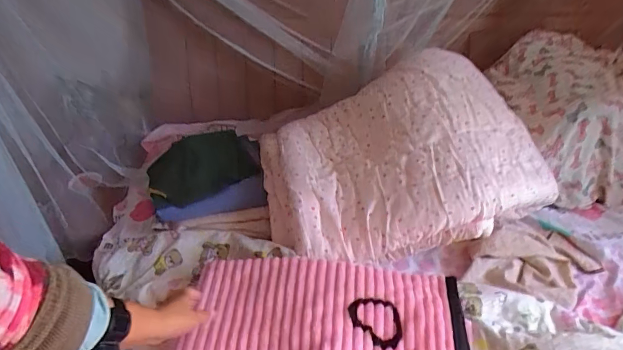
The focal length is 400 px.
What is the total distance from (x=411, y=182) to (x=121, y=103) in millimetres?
1068

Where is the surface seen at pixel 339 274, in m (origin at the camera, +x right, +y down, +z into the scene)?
(0.055, 0.198, 0.798)

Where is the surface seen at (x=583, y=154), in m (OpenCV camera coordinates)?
(0.726, -0.055, 1.070)

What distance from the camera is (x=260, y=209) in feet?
3.34

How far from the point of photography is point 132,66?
131.5 centimetres

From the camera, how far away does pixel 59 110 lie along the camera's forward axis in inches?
38.06

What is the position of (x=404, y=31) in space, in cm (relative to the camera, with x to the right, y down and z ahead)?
(26.1, -40.1, 112.2)

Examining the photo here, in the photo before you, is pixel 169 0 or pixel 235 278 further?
pixel 169 0

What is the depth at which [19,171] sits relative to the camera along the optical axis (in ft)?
2.93

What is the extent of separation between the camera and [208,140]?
1167 millimetres

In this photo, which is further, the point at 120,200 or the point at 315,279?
the point at 120,200

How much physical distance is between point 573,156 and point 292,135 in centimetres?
75.3

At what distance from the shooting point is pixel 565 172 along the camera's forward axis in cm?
108.3

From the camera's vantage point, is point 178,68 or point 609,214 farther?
point 178,68

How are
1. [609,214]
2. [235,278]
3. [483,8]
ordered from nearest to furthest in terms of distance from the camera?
[235,278]
[609,214]
[483,8]

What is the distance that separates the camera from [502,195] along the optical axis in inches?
32.80

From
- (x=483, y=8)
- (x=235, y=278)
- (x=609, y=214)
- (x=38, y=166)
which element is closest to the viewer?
(x=235, y=278)

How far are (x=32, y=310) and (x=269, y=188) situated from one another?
0.67m

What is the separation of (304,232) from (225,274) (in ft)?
0.62

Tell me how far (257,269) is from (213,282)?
0.09m

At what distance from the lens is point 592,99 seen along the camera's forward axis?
1046mm

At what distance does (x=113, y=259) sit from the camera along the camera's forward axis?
98.5cm

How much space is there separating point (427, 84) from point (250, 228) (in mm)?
573
